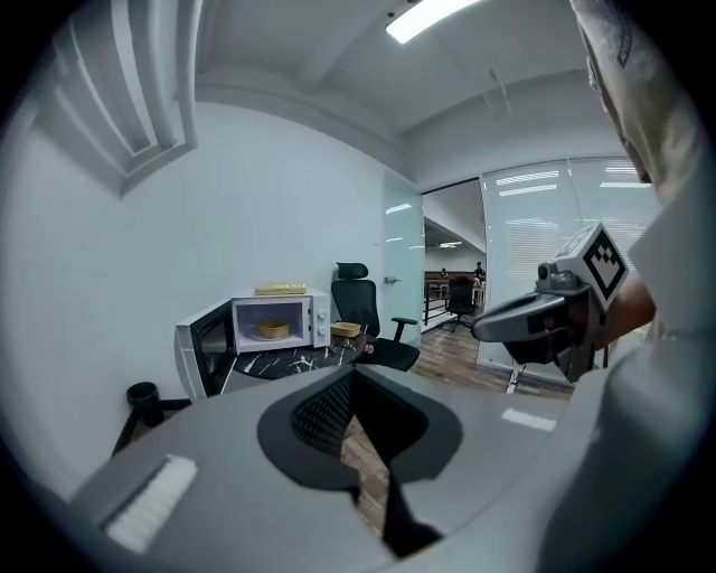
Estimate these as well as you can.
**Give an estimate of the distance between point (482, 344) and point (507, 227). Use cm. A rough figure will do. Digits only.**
141

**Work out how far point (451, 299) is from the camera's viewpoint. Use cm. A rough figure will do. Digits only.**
336

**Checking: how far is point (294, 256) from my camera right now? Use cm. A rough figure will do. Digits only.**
127

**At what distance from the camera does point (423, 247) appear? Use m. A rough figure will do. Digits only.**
2.35

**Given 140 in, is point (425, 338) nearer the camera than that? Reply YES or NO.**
YES

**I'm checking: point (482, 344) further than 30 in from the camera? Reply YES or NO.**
YES

